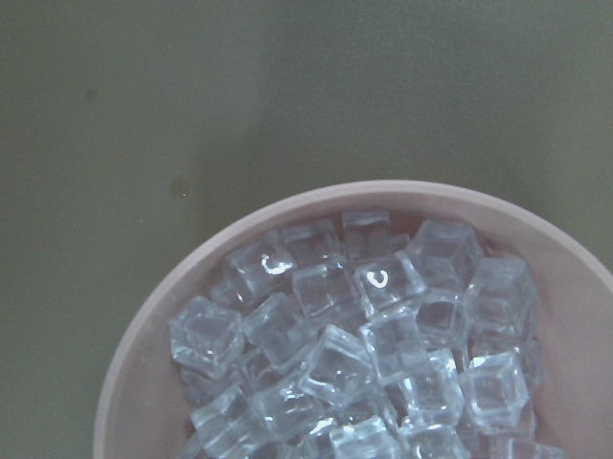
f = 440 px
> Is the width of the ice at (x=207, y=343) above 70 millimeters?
No
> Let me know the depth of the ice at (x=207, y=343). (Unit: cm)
Approx. 18 centimeters
